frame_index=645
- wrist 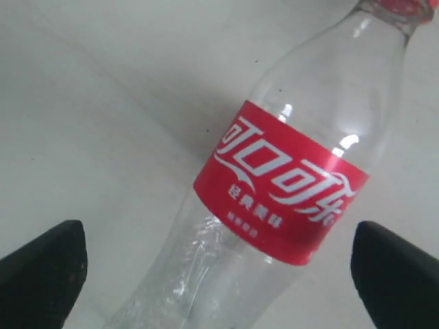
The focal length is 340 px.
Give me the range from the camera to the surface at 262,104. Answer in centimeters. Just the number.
13.6
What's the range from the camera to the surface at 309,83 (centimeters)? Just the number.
14.6
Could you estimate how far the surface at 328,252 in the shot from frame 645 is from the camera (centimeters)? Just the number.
18.5
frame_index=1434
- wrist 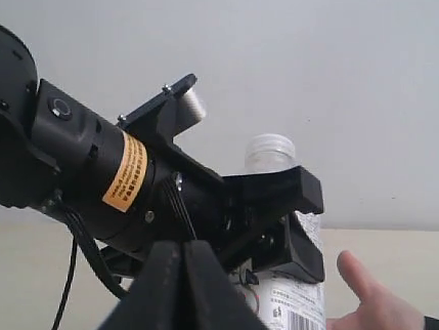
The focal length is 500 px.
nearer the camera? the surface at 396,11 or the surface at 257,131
surface at 396,11
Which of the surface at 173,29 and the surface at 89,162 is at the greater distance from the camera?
surface at 173,29
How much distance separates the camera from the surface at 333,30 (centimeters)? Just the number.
64.3
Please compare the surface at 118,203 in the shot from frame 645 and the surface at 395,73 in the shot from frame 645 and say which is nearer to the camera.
surface at 395,73 in the shot from frame 645
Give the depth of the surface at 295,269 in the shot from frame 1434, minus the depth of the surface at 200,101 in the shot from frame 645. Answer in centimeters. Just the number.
9.0
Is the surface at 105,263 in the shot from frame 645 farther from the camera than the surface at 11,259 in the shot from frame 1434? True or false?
false
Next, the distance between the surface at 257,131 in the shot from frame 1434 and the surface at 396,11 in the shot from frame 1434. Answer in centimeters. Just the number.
23.8
